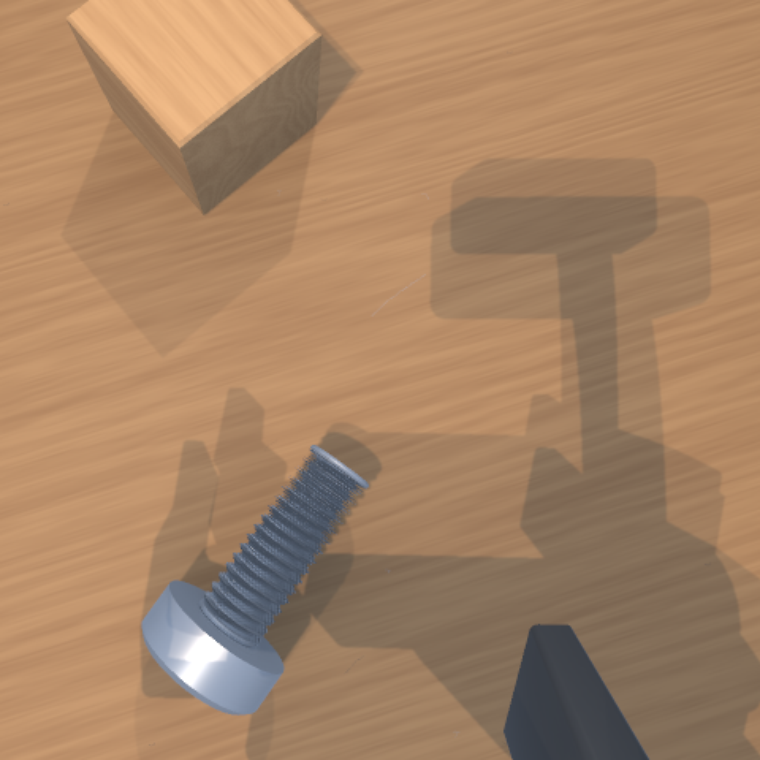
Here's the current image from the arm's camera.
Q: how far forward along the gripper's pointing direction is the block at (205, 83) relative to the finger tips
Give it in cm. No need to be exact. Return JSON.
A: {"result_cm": 12}
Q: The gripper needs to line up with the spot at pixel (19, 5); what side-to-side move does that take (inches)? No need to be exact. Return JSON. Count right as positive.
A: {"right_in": -3}
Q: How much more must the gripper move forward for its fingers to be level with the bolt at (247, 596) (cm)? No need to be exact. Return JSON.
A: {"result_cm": 7}
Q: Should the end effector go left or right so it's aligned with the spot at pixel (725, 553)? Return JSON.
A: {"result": "right"}
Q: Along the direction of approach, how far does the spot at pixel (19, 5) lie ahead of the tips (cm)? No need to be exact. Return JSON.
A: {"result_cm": 20}
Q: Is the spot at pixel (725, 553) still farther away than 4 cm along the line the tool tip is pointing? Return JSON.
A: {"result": true}
